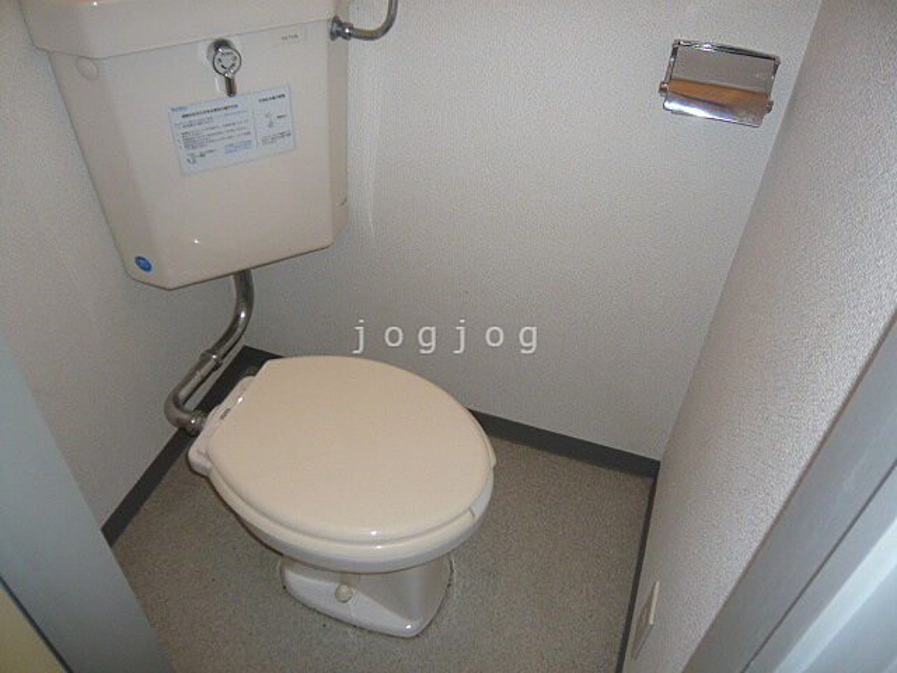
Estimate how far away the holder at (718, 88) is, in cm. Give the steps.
Endpoints: (660, 82), (772, 101)
True size ≈ 15.8 cm
Apparent size = √((772 − 660)² + (101 − 82)²) = 114 px
Focal length ≈ 730 px
Depth = focal length × true size / apparent size = 730 × 15.8 / 114 = 101.2 cm
